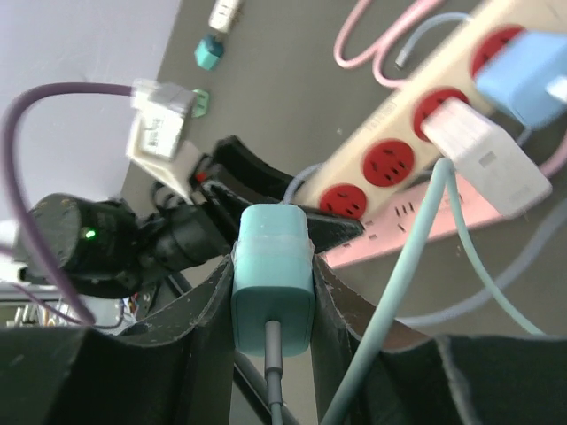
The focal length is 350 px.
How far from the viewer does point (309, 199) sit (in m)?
0.265

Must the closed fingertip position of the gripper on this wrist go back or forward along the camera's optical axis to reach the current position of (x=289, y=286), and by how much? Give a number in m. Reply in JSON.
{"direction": "back", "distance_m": 0.040}

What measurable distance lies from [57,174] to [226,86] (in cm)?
52.7

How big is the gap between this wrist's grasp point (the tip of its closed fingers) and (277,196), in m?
0.149

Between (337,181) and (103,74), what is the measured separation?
775 mm

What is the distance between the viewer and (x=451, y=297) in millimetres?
281

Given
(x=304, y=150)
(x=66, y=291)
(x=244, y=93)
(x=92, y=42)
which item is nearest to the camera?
(x=66, y=291)

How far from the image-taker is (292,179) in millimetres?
293

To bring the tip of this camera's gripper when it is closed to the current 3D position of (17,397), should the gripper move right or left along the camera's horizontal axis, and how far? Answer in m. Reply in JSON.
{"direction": "left", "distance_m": 0.020}

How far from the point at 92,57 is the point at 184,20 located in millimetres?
230

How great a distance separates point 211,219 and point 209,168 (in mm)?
36

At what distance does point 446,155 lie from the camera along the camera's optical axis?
187 millimetres

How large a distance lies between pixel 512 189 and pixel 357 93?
0.757 ft

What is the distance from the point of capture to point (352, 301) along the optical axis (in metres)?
0.092

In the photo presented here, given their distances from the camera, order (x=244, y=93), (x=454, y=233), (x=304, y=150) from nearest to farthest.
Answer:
(x=454, y=233), (x=304, y=150), (x=244, y=93)

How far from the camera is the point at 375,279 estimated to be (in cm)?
33.1

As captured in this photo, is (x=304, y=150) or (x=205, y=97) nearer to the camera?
(x=304, y=150)

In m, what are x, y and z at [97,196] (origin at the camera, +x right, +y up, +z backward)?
(-0.485, 0.051, -0.901)

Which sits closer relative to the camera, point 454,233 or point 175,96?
point 175,96

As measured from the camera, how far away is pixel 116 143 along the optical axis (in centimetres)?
87.6

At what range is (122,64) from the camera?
2.662 ft

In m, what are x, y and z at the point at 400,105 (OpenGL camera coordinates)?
(0.075, 0.071, -0.224)

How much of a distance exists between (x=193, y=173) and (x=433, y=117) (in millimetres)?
164

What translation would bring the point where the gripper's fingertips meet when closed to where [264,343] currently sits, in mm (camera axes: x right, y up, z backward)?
(-3, -24, 31)

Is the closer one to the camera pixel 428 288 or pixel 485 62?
pixel 485 62

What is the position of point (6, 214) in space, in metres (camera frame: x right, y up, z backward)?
(-0.641, 0.002, -0.794)

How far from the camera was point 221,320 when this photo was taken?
8.1 centimetres
